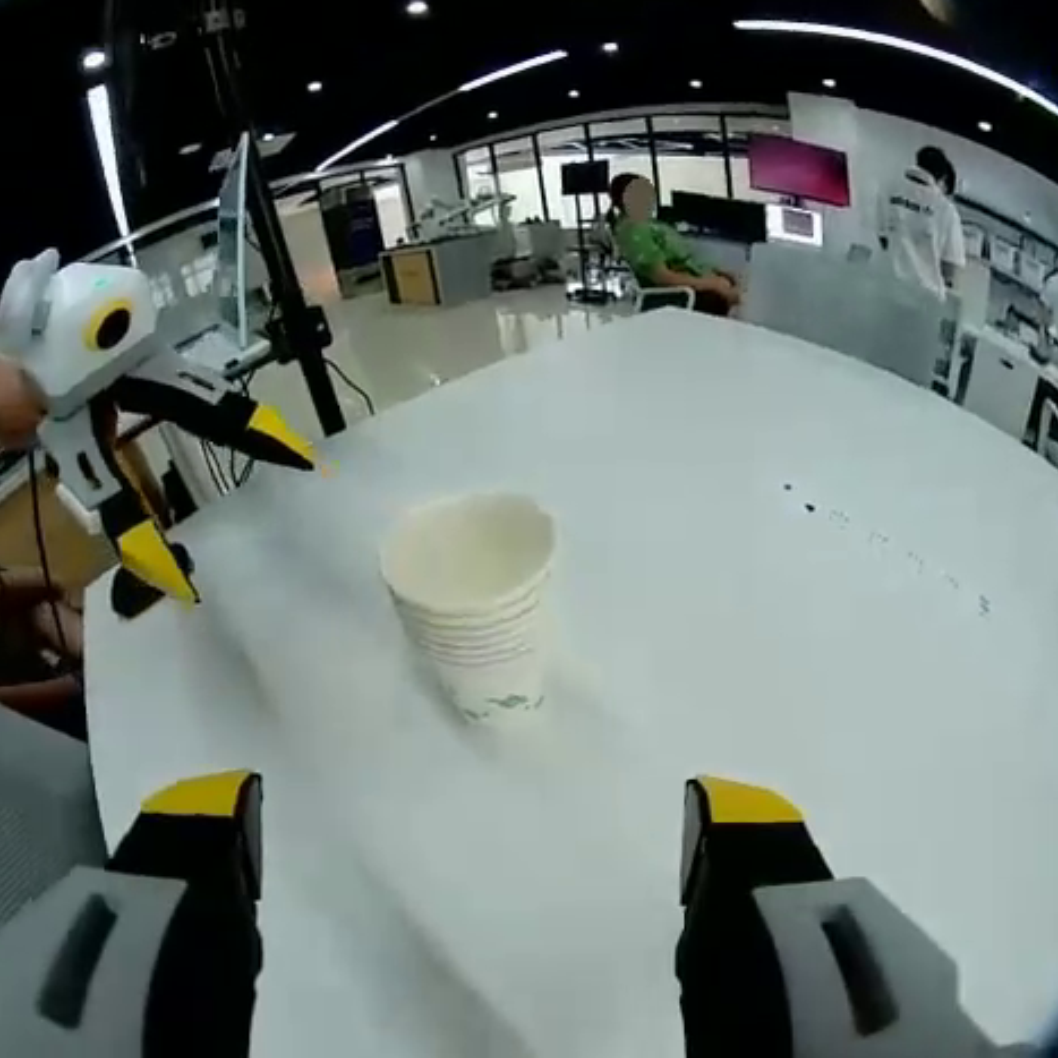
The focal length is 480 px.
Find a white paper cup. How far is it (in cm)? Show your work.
Pixel: (470, 558)
Edges: (395, 607), (540, 607)
Apparent size = 540 - 395 = 145 px
Actual size ≈ 5.6 cm
Depth = focal length · actual size / apparent size = 480 · 5.6 / 145 = 18.5 cm
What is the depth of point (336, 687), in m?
0.296
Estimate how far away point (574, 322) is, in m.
3.527
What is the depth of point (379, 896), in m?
0.190
